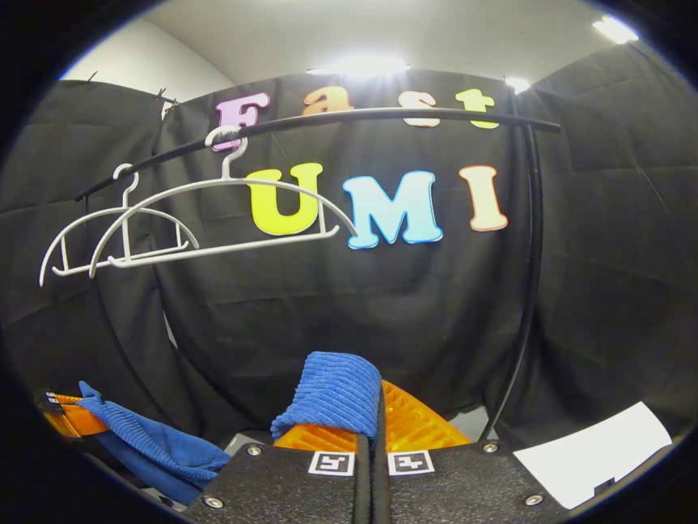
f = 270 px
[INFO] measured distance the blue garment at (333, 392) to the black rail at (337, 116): 32.8 centimetres
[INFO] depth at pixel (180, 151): 31.0 centimetres
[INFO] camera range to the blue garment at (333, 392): 10.6 centimetres
